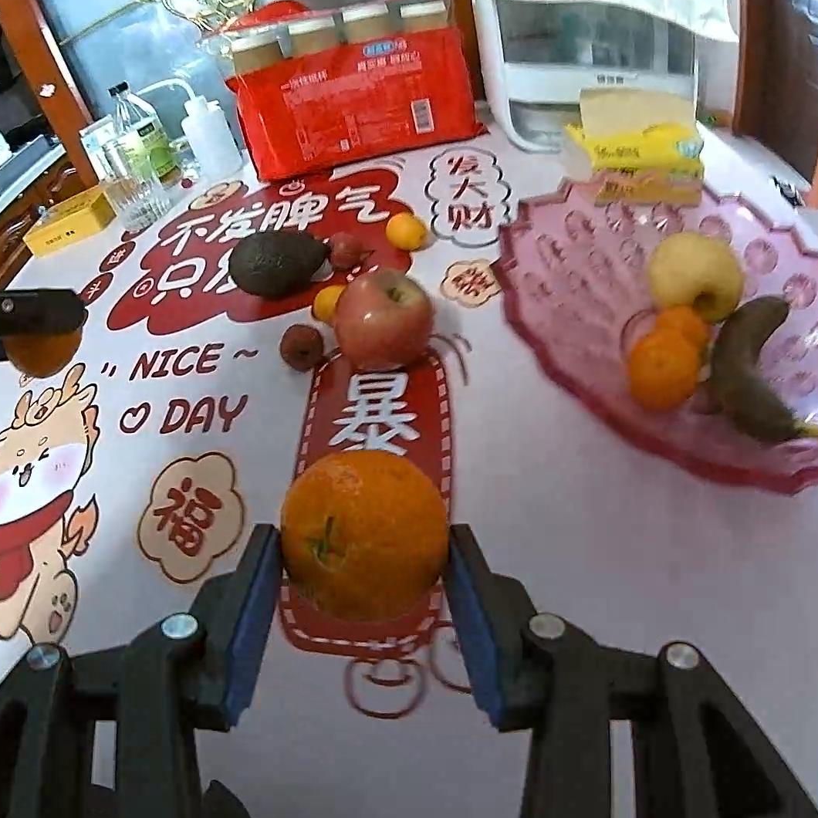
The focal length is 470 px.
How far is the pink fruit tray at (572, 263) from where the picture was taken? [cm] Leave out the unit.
29.4

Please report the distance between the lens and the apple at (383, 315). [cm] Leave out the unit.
27.8

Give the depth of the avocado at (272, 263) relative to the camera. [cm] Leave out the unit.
35.9

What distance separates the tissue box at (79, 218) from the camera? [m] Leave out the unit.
0.602

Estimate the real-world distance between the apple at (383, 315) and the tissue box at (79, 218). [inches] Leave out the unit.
24.2

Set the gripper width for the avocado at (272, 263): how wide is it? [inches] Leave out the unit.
3.0

